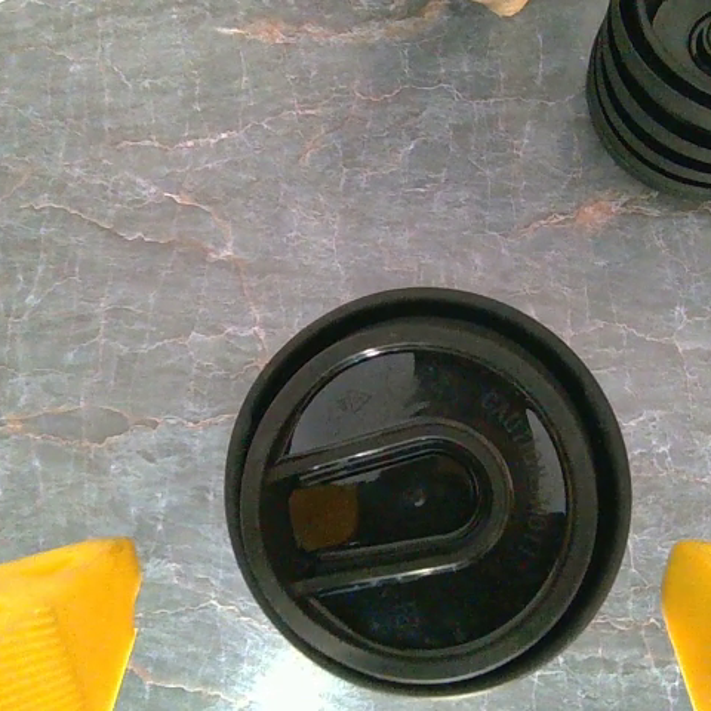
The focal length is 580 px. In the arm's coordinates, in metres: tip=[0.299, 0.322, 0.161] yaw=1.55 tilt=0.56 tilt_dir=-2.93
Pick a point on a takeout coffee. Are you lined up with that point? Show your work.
Takeout coffee: pixel (425, 491)
Going straight down, the gripper lands at: (420, 536)
Gap right in the image ≈ 0.001 m
Gap up in the image ≈ 0.008 m
Image right, in the arm's axes = (cos(yaw), sin(yaw)) = (cos(1.55), sin(1.55)) = (0.021, 1.000)
Image up, in the arm's axes = (-sin(yaw), cos(yaw)) = (-1.000, 0.021)
Move = gap right * image right + gap up * image up = 0.001 * (0.021, 1.000) + 0.008 * (-1.000, 0.021) = (-0.008, 0.001) m
New position = tip + move = (0.299, 0.322) + (-0.008, 0.001) = (0.291, 0.323) m
Distance to move = sqrt((-0.008)^2 + 0.001^2) = 0.008 m
Lined up (within 0.02 m)? 0.008 < 0.02, so yes
